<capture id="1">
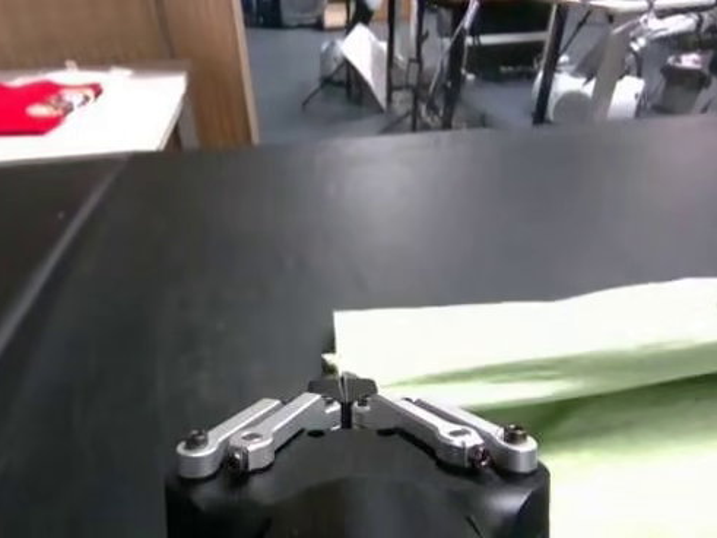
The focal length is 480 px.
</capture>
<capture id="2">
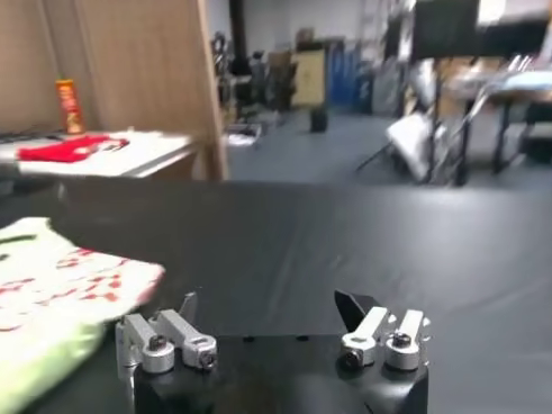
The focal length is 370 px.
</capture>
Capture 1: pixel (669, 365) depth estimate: 0.29m.
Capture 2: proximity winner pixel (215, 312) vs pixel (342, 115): Pixel (215, 312).
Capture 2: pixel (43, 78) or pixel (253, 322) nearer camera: Pixel (253, 322).
